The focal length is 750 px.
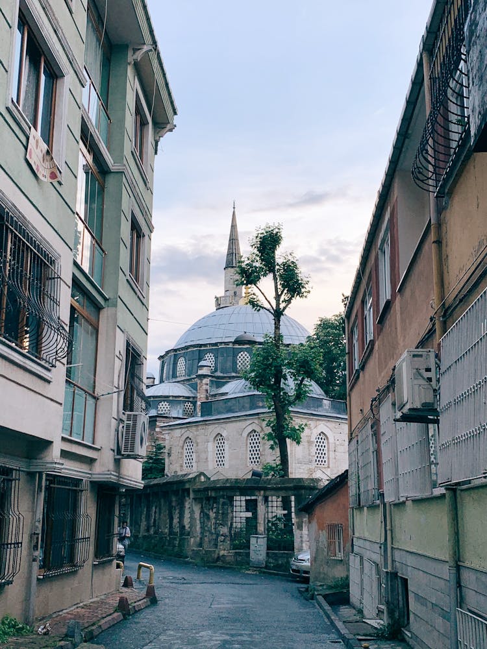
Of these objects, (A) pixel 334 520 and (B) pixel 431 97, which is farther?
(A) pixel 334 520

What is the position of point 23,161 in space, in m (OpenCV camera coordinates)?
(-2.74, -2.02, 9.27)

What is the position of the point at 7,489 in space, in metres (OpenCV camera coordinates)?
(-3.08, 2.15, 9.75)

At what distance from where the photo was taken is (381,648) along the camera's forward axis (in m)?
9.80

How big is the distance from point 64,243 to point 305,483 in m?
18.0

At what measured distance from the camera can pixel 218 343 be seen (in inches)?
2542

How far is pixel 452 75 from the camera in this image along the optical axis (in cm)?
657

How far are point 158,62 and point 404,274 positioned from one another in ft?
32.6

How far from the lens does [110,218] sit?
1472 cm

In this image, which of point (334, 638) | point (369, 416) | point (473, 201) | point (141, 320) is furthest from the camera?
point (141, 320)

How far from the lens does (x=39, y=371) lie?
963cm

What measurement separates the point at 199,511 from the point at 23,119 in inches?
865

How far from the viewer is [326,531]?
20156mm

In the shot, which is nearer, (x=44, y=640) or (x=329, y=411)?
(x=44, y=640)

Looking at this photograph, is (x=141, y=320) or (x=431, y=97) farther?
(x=141, y=320)

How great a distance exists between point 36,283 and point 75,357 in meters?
3.48

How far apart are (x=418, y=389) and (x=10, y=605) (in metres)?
6.12

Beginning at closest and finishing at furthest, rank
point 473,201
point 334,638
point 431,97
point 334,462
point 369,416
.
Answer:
1. point 473,201
2. point 431,97
3. point 334,638
4. point 369,416
5. point 334,462

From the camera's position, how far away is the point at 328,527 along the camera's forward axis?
65.5 feet

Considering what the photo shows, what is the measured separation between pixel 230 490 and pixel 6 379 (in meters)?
19.9

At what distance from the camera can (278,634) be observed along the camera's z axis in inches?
462

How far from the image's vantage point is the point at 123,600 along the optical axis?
42.2ft

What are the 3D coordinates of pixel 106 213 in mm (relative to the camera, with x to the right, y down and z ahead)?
(-2698, -2198, 14734)
